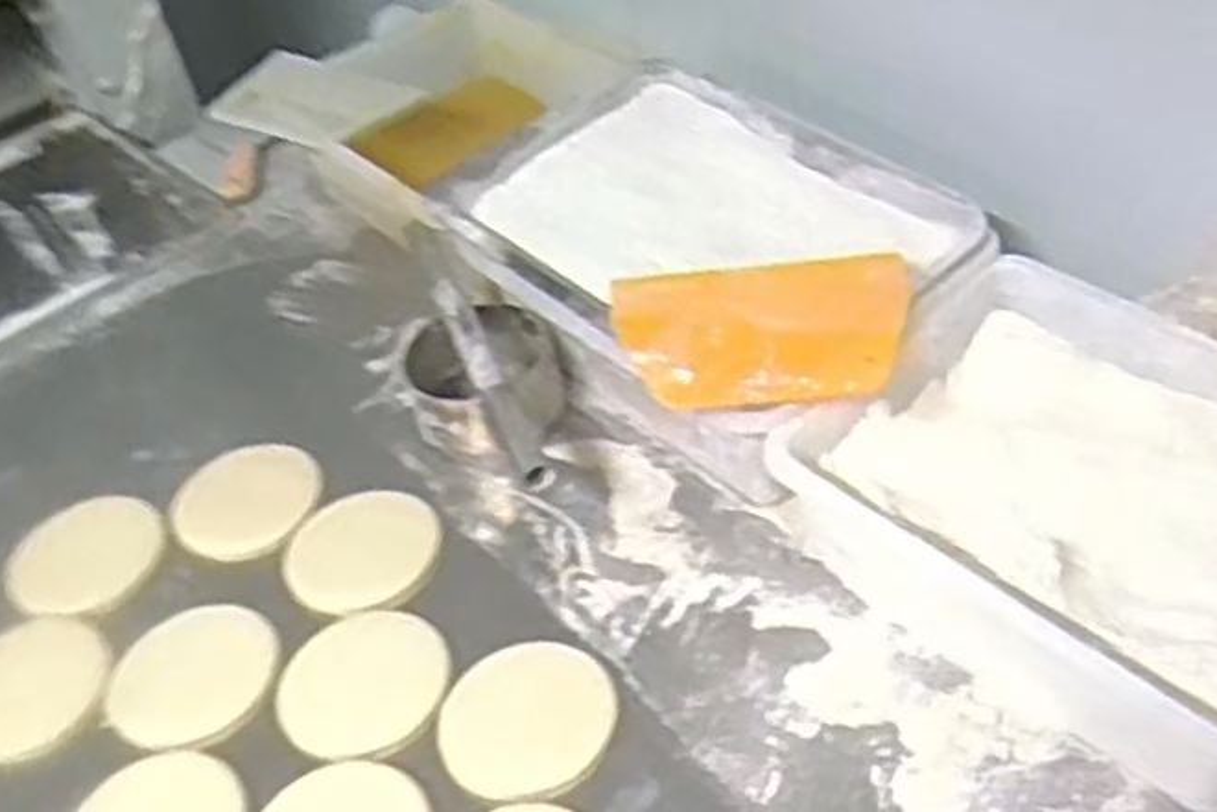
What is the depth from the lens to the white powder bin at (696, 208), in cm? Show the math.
Edges: (603, 91), (903, 406)
Actual size across the view ≈ 31.8 cm
Size in pixels = √((903 − 603)² + (406 − 91)²) = 435 px
Focal length ≈ 1260 px
Depth = focal length × actual size ÷ size in pixels = 1260 × 31.8 ÷ 435 = 92.1 cm
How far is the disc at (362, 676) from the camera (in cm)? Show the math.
Edges: (277, 685), (448, 684)
Actual size across the view ≈ 10.4 cm
Size in pixels = √((448 − 277)² + (685 − 684)²) = 171 px
Depth = focal length × actual size ÷ size in pixels = 1260 × 10.4 ÷ 171 = 76.6 cm
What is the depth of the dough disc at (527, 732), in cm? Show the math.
Edges: (437, 718), (618, 718)
Actual size across the view ≈ 10.6 cm
Size in pixels = 618 − 437 = 181 px
Depth = focal length × actual size ÷ size in pixels = 1260 × 10.6 ÷ 181 = 73.8 cm
